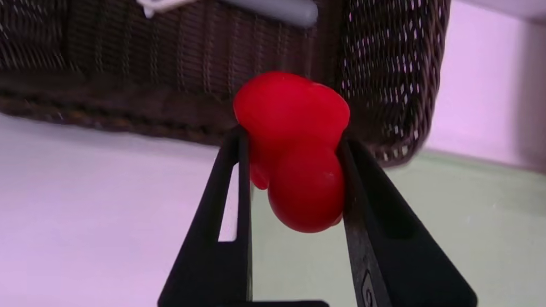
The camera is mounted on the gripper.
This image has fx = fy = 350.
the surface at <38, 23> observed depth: 0.234 meters
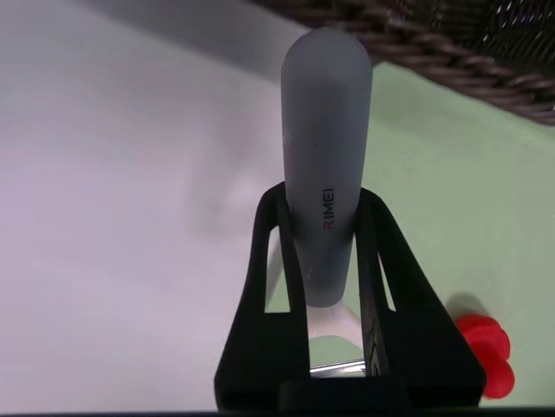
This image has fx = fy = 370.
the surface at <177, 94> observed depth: 0.233 meters
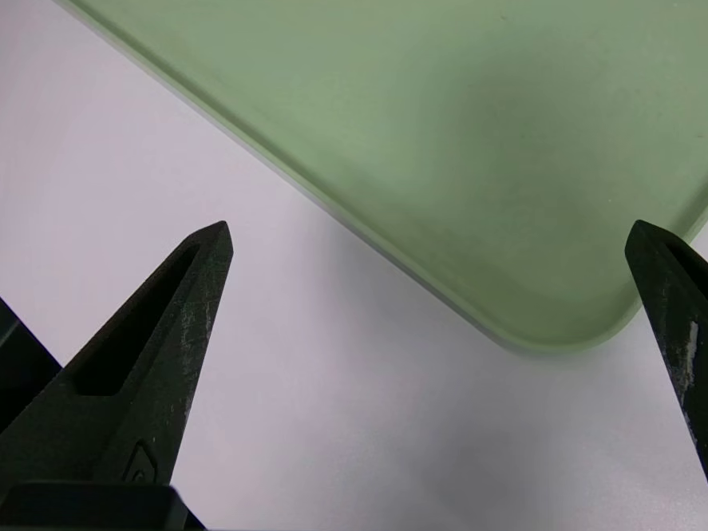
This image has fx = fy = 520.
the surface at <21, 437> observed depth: 0.069 meters
